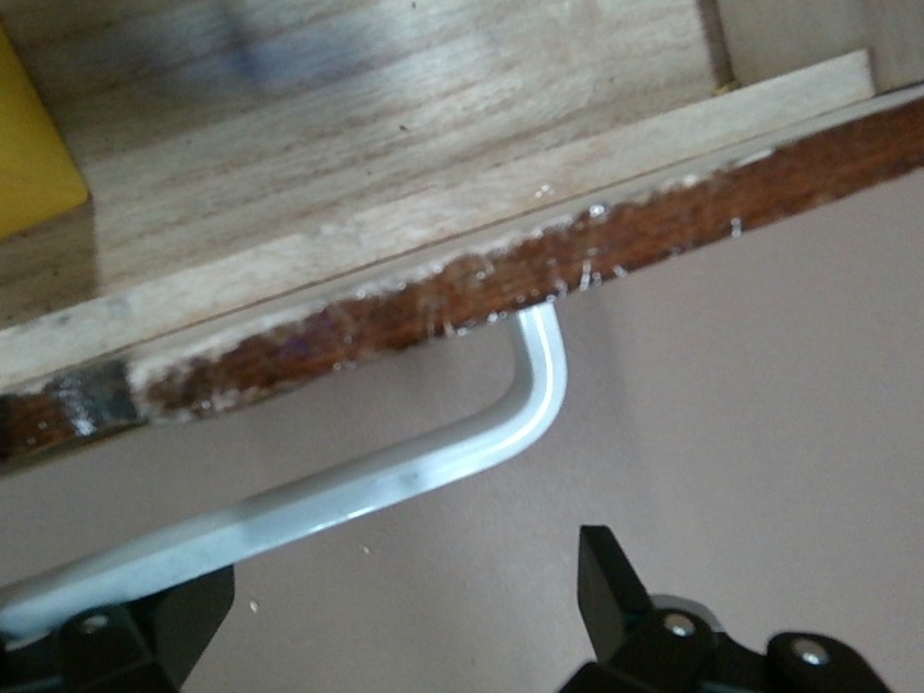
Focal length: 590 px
Query: Give me the depth of the yellow block. Tell me briefly.
Result: 14.4 centimeters, roughly.
Query: How far apart are the fingertips and the handle? Tell me briefly.
Result: About 5.7 centimeters from the handle.
Query: Which side of the fingers is the yellow block on, and how far over? Tell me briefly.
Result: Close to 9.5 centimeters to the left.
Query: Is the yellow block higher or lower than the gripper's aim point in the wrist camera, and by what distance? Answer in a sentence.
Result: Move 10.2 centimeters up.
